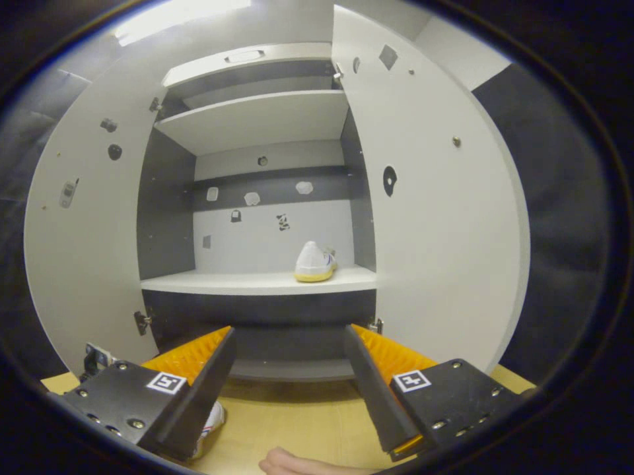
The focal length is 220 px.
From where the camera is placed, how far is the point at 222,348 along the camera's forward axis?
0.103m

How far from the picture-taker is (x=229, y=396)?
32.3cm

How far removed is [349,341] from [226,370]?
3.47 inches

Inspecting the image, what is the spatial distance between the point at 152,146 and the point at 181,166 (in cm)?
15.5

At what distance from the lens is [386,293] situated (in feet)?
0.957

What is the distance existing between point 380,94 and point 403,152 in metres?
0.109

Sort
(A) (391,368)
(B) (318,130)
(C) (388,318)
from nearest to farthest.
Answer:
1. (A) (391,368)
2. (C) (388,318)
3. (B) (318,130)

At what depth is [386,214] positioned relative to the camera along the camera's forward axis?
28.4 cm

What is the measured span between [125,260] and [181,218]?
0.879 ft

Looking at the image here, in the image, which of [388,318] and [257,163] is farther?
[257,163]

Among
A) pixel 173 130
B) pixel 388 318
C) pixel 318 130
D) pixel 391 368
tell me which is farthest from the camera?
pixel 318 130

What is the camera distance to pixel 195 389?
57 millimetres

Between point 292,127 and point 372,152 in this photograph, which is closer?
point 372,152

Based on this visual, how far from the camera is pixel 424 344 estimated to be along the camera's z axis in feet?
0.568

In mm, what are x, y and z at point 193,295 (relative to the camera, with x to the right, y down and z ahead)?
(-369, 201, 536)

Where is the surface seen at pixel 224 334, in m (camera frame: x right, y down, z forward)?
(-0.062, 0.076, 0.122)

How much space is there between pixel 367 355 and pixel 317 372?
1.087 ft

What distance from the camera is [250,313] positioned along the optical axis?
560mm

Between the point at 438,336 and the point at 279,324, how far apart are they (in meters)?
0.505

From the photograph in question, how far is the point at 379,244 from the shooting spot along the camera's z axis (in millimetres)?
319

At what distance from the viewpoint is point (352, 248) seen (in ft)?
2.003

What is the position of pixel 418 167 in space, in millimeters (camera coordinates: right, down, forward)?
(104, -79, 185)

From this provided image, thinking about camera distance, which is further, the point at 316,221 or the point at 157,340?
the point at 316,221
